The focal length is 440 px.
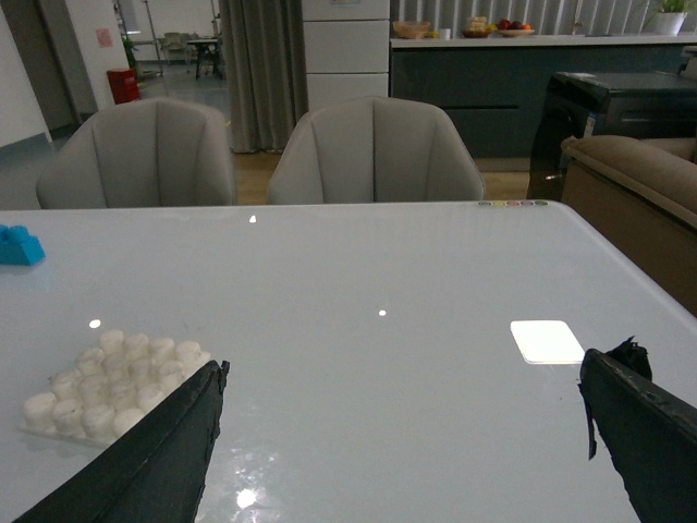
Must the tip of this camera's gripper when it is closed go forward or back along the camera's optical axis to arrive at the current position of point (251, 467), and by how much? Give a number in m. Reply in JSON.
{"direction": "forward", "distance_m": 0.268}

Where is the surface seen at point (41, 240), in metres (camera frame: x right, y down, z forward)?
(-0.549, -0.047, 0.768)

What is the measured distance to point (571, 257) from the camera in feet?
2.26

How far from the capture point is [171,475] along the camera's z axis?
0.250 ft

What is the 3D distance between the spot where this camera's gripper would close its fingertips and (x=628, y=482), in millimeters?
54

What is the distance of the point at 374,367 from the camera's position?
47.5cm

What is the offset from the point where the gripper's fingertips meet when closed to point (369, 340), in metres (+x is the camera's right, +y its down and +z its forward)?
(0.017, 0.065, 0.417)

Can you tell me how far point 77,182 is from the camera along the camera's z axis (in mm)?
1009

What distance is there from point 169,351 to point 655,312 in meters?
0.60

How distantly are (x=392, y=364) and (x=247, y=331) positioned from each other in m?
0.18

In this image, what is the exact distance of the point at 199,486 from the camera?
8.7cm

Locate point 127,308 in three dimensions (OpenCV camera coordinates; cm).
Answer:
(-30.0, 5.7, 58.4)

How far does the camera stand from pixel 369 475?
0.36 metres

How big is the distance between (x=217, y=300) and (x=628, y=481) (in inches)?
22.27

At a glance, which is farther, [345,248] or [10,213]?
[10,213]

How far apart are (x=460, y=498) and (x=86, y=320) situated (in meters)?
0.49

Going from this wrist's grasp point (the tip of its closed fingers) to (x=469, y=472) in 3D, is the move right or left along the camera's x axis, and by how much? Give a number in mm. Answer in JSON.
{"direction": "right", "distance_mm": 94}

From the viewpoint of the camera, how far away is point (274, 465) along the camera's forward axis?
37.0 centimetres

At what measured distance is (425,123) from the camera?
3.068 feet

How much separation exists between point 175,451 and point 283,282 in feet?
1.85

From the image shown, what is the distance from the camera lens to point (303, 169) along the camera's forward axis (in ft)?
3.06

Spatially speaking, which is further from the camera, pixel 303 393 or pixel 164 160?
pixel 164 160

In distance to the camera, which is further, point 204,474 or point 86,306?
point 86,306

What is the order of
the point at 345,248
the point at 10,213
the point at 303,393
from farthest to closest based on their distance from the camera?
the point at 10,213 → the point at 345,248 → the point at 303,393

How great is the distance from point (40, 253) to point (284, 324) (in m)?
0.47

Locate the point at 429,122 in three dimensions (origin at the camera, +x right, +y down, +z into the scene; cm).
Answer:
(17.4, -31.2, 93.5)

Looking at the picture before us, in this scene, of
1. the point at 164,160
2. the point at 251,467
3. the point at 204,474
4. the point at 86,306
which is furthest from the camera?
the point at 164,160
